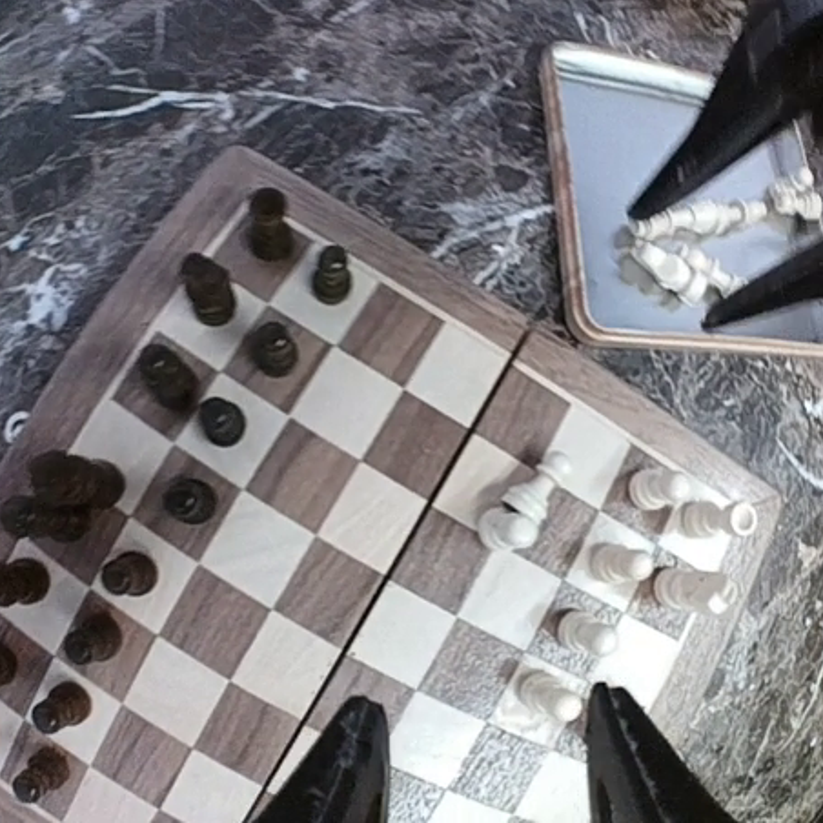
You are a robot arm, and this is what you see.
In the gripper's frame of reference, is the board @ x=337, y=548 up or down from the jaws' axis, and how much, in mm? 49 mm down
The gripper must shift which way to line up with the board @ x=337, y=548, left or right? Left
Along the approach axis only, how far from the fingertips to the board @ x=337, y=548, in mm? About 105 mm
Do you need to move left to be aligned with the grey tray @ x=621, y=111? No
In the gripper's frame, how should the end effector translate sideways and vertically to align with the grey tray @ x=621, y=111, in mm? 77 mm to the right / 98 mm up
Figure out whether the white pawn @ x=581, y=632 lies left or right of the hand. Right
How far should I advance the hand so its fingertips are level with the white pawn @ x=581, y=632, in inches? About 3.7 in
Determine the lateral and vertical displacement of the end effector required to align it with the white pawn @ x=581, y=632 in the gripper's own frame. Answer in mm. 35 mm to the right / 78 mm down
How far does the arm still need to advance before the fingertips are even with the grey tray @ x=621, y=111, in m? About 0.287 m
